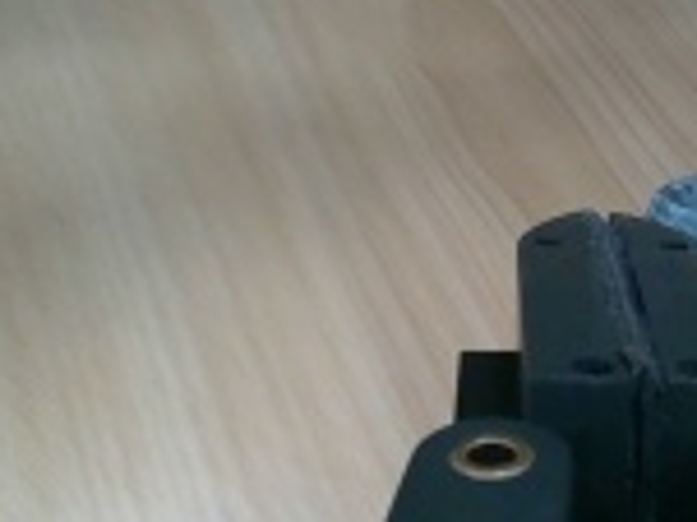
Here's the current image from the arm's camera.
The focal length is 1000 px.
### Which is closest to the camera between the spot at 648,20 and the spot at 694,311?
the spot at 694,311

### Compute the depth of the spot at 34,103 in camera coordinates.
21.7 cm

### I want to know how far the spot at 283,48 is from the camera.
22.0 cm

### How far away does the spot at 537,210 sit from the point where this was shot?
18.5 cm

